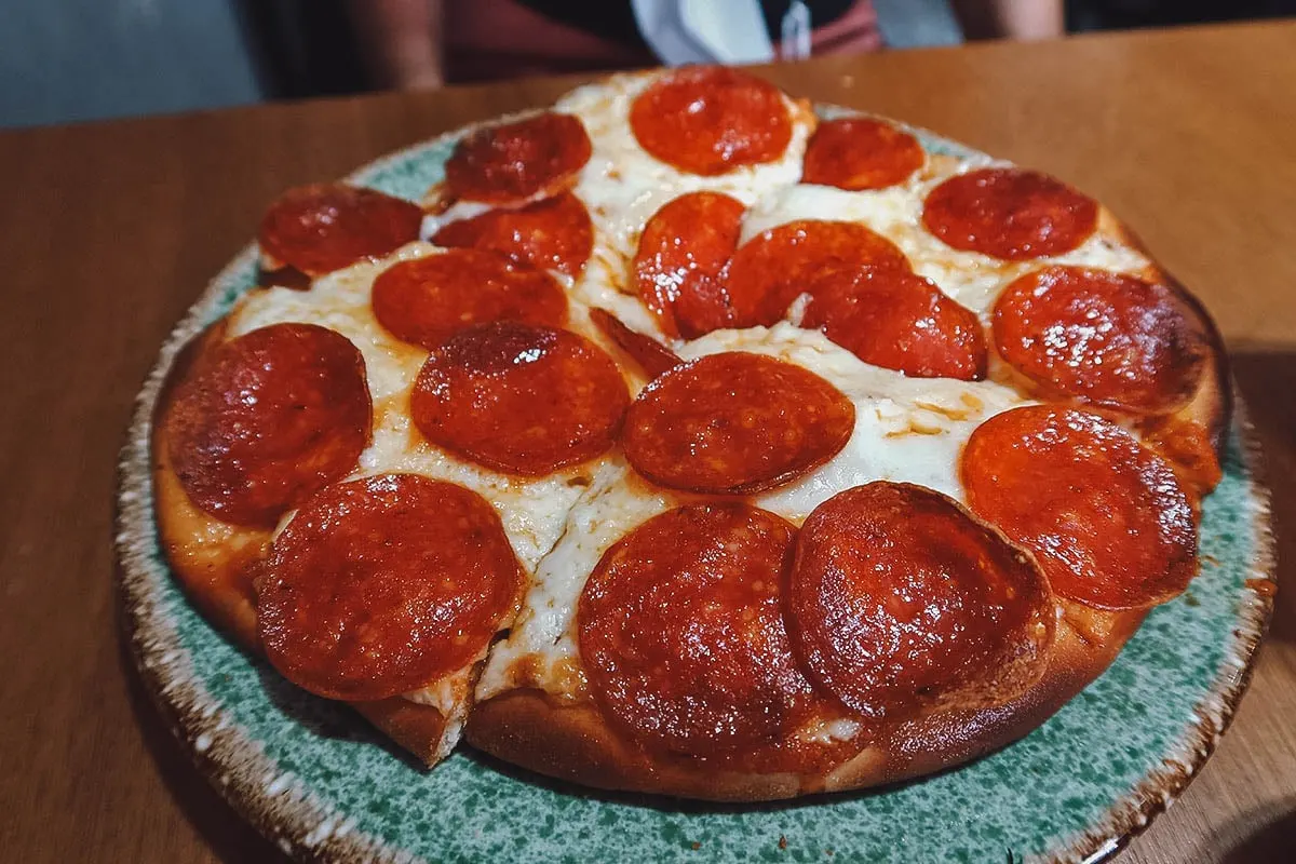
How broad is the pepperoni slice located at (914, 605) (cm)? Somewhere near 5.0 cm.
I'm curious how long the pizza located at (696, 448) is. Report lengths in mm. 229 mm.
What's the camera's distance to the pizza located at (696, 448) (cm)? Maybe 25.3 cm.
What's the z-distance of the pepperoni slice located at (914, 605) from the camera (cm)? Close to 22.8 cm.
